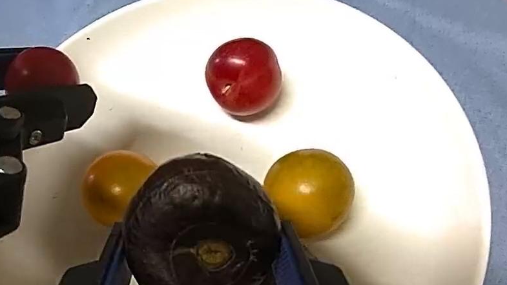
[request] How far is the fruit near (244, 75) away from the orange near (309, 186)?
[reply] 6.7 centimeters
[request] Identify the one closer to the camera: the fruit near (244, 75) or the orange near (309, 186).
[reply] the orange
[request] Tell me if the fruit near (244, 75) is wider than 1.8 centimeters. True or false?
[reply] true
